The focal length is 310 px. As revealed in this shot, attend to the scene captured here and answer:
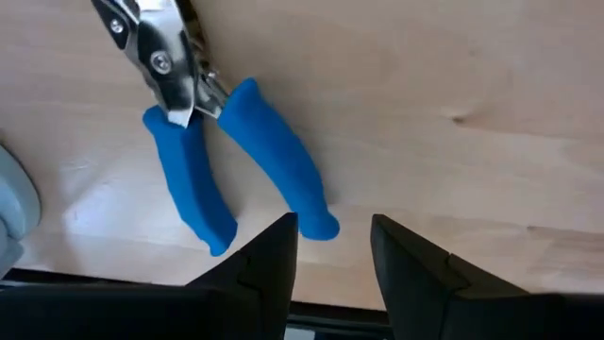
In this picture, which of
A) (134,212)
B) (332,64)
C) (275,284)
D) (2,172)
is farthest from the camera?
(134,212)

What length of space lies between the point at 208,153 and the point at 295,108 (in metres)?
0.048

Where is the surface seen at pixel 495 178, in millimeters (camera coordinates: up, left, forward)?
(-3, -88, 140)

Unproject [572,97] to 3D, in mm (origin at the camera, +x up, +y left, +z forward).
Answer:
(29, -101, 114)

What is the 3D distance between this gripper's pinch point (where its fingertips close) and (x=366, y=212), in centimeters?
5.4

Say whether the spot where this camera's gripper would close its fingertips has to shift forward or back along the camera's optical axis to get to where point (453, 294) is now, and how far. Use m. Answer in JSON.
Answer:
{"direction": "back", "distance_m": 0.052}

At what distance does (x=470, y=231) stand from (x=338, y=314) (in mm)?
110

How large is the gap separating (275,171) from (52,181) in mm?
124

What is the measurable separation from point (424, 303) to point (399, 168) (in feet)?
0.263

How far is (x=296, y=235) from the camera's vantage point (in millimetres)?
94

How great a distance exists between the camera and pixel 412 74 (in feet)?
0.369

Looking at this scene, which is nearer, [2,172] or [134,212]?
[2,172]

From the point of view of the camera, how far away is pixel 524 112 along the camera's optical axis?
119mm

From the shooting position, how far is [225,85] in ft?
0.372

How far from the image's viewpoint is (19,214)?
14.3 centimetres

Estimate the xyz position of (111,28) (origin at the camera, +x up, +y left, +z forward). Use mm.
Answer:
(50, 67, 104)

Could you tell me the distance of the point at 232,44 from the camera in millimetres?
110

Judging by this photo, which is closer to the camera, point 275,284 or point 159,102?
point 275,284

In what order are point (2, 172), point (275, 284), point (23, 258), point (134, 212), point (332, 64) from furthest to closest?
1. point (23, 258)
2. point (134, 212)
3. point (2, 172)
4. point (332, 64)
5. point (275, 284)

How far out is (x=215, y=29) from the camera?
4.21 inches

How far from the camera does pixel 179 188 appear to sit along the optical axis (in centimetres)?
14.2

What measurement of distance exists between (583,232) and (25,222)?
0.932 feet

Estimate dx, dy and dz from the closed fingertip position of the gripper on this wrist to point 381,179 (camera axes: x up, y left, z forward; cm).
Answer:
(1.6, -2.6, 3.5)

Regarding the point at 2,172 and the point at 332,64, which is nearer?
the point at 332,64

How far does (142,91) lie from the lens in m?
0.123

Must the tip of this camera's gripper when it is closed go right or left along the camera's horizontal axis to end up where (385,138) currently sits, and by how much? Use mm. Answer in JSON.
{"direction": "right", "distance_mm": 24}

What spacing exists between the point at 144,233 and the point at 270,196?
86mm
